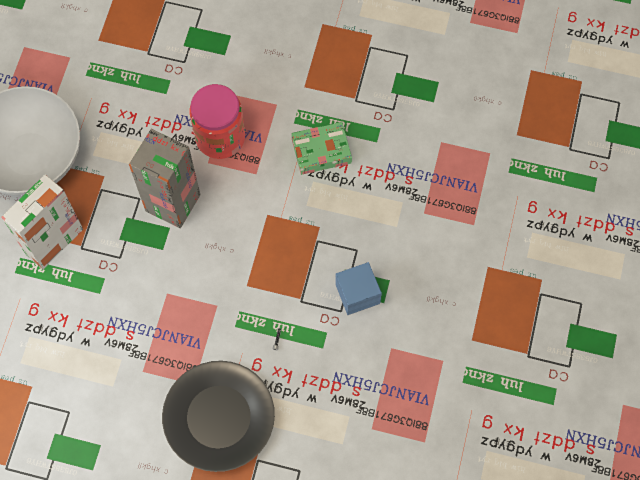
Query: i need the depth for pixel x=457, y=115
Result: 2.16 m.
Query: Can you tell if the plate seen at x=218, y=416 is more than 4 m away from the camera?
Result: No.
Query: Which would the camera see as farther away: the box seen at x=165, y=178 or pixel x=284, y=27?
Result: Pixel x=284, y=27.
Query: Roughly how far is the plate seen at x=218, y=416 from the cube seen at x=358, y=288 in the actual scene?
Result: 0.30 m.
